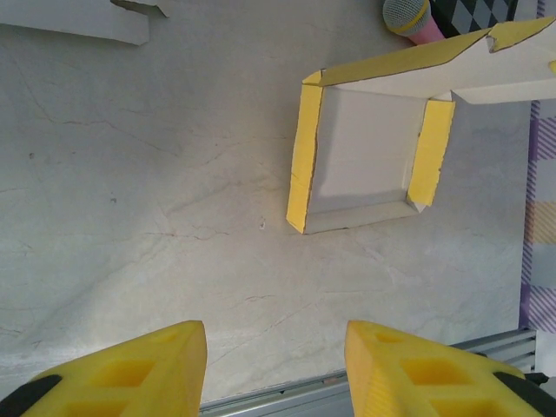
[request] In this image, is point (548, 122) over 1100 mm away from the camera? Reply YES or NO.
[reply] NO
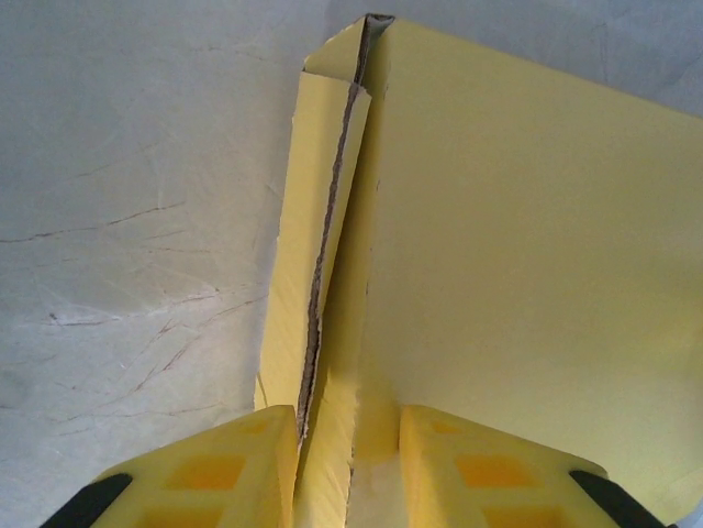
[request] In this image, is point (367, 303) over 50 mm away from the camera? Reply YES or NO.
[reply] YES
